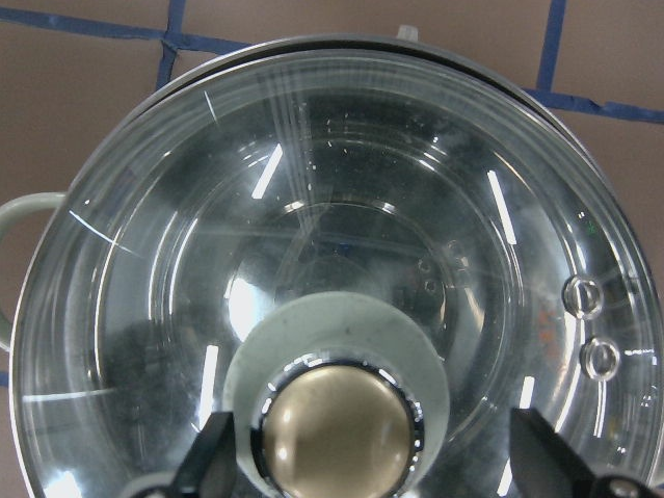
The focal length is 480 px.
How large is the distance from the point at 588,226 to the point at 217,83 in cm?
14.8

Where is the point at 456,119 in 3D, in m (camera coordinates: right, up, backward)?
(0.048, 0.050, -0.186)

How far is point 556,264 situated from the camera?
197 mm

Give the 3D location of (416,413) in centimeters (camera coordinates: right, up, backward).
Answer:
(2.1, -4.2, -12.3)

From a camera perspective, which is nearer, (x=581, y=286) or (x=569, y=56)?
(x=581, y=286)

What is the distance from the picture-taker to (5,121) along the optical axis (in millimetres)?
314

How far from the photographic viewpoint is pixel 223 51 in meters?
0.310

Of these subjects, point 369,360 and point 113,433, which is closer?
point 369,360

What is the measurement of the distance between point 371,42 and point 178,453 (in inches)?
7.41

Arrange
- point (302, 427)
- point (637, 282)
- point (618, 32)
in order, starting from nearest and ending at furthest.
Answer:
point (302, 427)
point (637, 282)
point (618, 32)

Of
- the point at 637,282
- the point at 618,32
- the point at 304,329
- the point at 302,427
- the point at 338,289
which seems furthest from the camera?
the point at 618,32

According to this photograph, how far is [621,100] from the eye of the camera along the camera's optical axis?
0.309 m

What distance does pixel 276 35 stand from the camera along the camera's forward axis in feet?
1.015

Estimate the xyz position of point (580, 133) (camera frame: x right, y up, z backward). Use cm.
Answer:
(16.0, 7.4, -31.0)

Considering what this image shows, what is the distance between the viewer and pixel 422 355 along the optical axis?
146 mm

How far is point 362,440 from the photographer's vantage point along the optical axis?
120mm

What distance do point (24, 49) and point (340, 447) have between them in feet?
1.083

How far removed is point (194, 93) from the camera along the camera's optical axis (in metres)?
0.175

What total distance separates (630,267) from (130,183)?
0.624 feet

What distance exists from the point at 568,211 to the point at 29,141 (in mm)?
321

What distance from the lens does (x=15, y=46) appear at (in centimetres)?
31.1

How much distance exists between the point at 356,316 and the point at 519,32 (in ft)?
0.831

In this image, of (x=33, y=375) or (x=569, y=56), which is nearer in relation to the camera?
(x=33, y=375)
